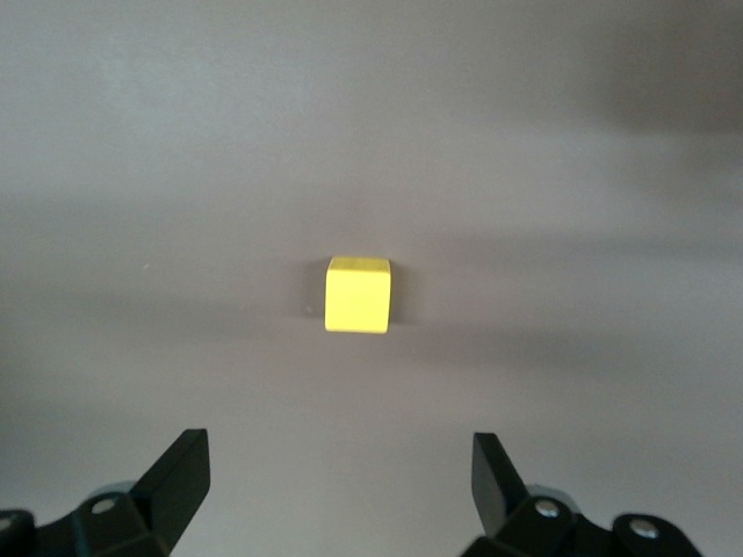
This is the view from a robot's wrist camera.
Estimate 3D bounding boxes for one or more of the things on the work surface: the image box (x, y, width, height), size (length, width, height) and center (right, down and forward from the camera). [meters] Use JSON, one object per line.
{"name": "yellow cube", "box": [325, 256, 66, 78], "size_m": [0.053, 0.049, 0.050], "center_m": [-0.010, 0.010, 0.372]}

